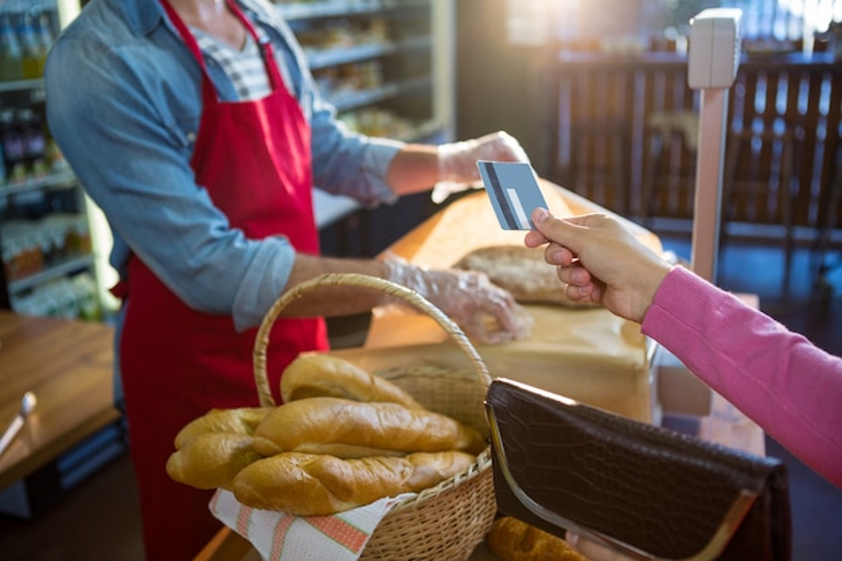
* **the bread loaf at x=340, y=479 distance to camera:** 139.7 centimeters
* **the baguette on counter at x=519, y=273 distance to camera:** 195.6 centimeters
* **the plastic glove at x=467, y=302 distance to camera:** 178.0 centimeters
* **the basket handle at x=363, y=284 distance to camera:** 151.8 centimeters
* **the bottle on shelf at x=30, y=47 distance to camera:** 356.6 centimeters
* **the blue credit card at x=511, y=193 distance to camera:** 146.0 centimeters
